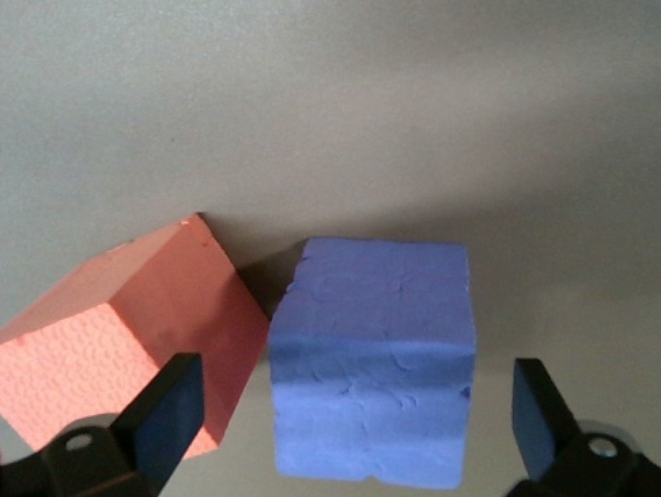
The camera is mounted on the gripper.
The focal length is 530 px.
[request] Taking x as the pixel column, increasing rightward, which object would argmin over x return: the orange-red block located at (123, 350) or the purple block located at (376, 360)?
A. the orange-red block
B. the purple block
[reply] A
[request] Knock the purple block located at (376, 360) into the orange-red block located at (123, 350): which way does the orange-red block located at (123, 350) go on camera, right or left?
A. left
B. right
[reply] A
